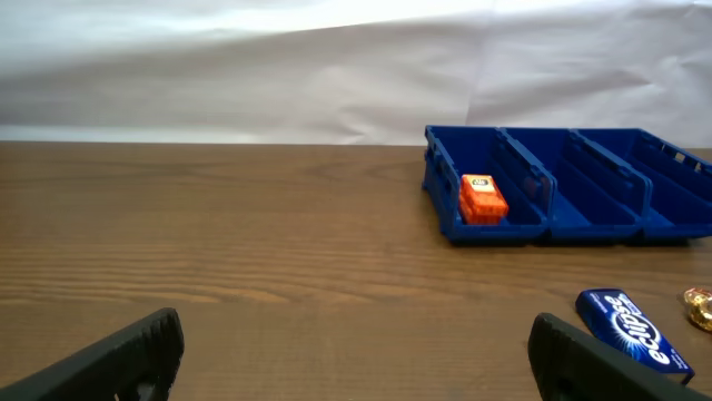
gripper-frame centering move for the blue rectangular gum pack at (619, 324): 20 cm to the right, 13 cm down.
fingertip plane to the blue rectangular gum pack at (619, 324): 15 cm.
